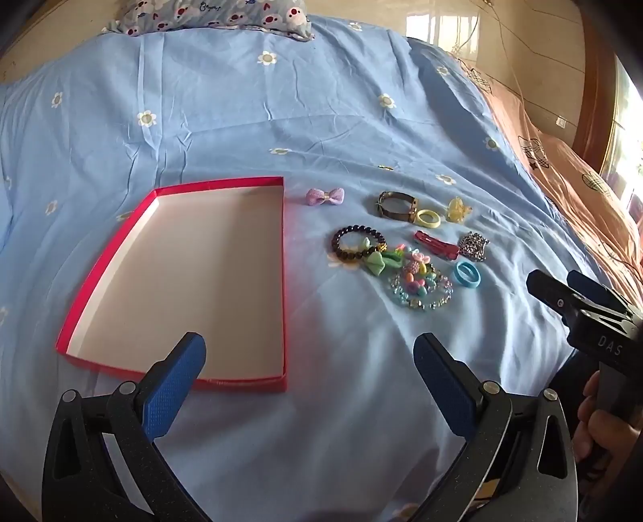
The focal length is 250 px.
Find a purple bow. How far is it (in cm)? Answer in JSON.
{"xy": [316, 196], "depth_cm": 31.3}
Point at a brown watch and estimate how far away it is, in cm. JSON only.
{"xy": [402, 216], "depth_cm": 30.6}
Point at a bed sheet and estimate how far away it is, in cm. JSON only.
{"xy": [121, 118], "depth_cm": 36.0}
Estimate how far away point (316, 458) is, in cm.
11.3
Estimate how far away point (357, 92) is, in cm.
51.6
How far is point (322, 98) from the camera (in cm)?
50.5
